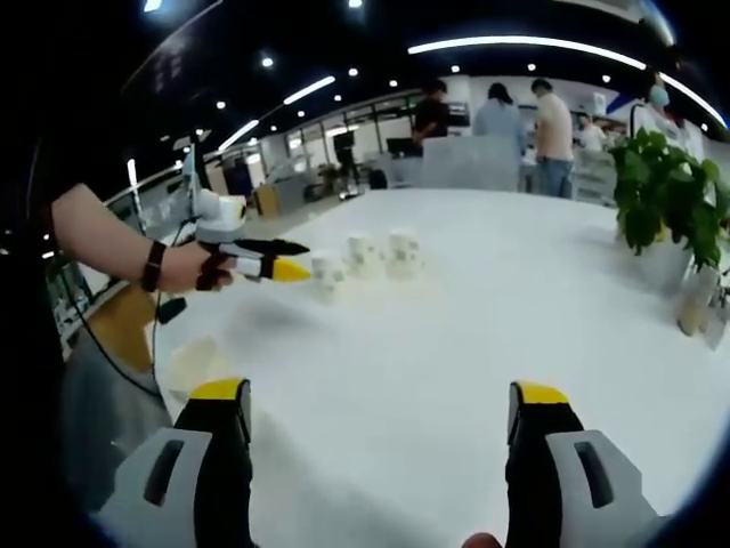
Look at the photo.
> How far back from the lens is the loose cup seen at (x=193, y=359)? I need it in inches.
7.2
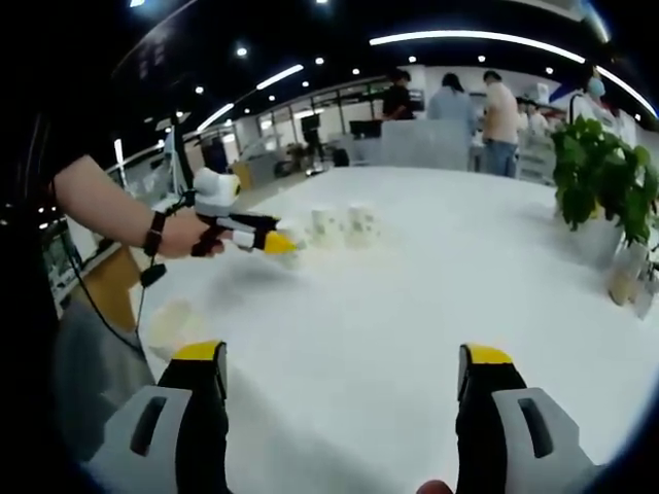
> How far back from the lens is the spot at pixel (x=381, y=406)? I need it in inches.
6.7
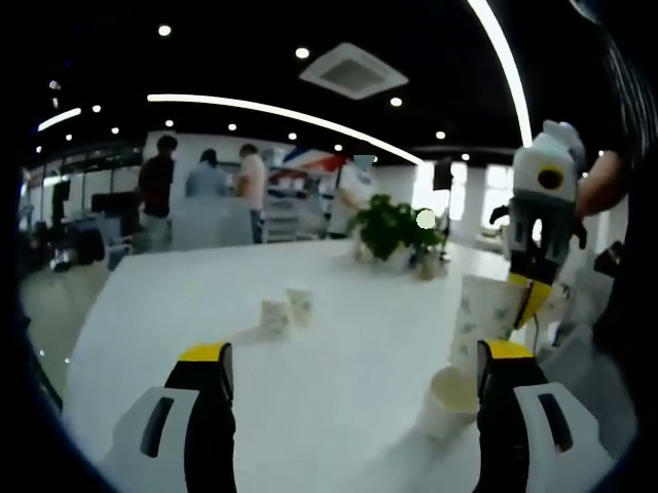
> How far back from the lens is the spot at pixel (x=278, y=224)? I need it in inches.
98.3
